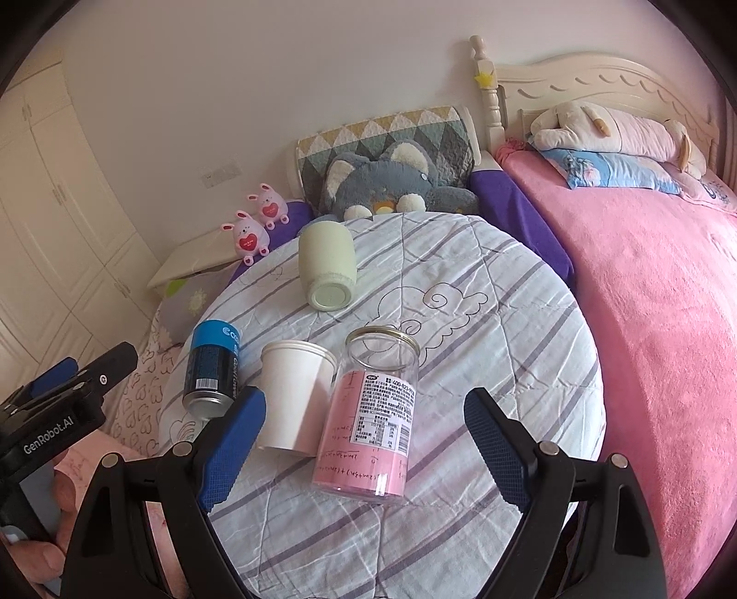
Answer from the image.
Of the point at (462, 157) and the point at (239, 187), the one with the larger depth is the point at (239, 187).
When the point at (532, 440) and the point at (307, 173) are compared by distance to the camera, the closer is the point at (532, 440).
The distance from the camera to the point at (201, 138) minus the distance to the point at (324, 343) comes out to 76.1 centimeters.
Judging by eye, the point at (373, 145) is 92.8 centimeters from the camera.
